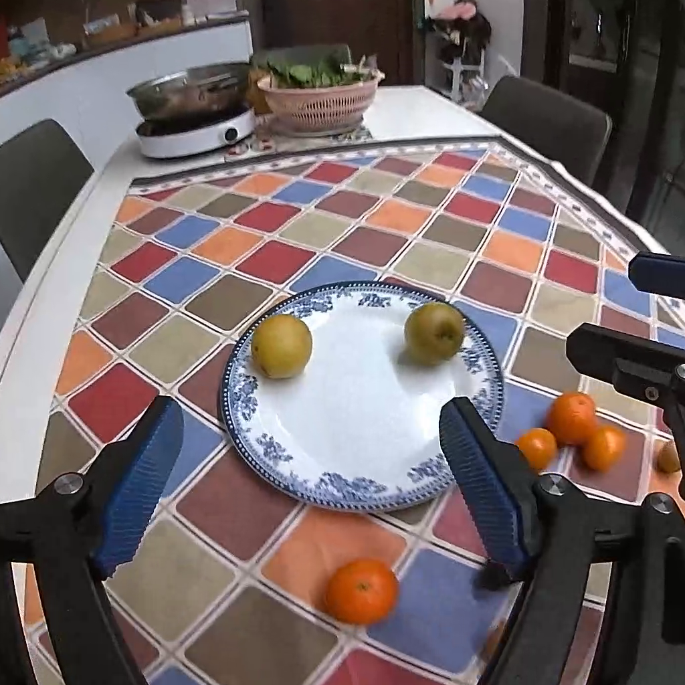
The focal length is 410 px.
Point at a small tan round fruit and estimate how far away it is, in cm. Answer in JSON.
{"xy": [280, 340], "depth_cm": 29.9}
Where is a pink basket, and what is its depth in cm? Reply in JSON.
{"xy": [310, 110], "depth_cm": 69.6}
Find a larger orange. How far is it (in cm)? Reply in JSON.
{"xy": [362, 590], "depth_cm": 17.1}
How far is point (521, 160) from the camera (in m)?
0.639
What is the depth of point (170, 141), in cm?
68.5
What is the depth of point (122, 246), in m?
0.506
